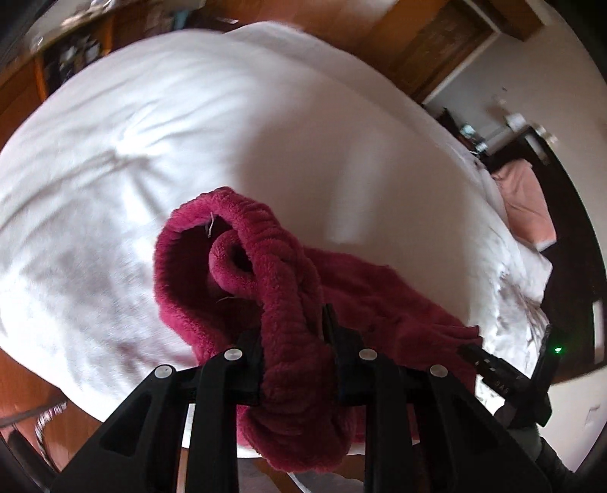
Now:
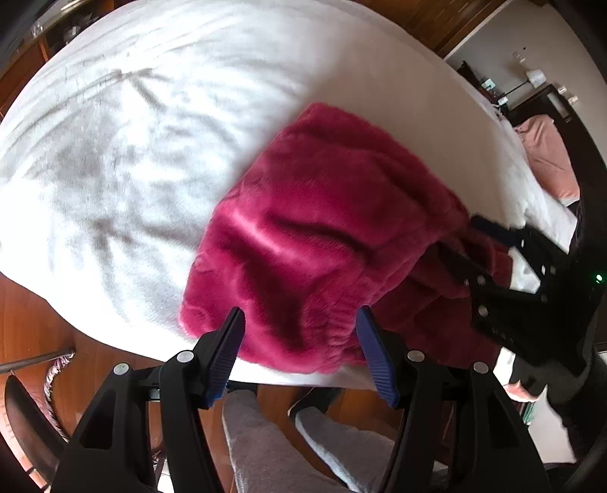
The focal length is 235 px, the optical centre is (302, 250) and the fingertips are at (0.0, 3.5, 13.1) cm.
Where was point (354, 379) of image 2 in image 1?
[351, 447]
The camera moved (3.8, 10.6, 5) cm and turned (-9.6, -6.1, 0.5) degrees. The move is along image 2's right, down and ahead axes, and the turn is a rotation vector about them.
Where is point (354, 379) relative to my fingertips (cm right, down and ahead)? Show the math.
Match in image 1: (351, 447)
Lens distortion: too large to triangulate
Depth by eye ≈ 25.5 cm
Right of the camera ≈ 6.4 cm
Down from the camera ≈ 16.0 cm
From the fingertips = (right, down, depth) - fingertips = (6.4, 16.0, 25.5) - (0.0, 3.5, 13.1) = (6.4, 12.5, 12.4) cm
If I closed now, would that point be between the fingertips? no
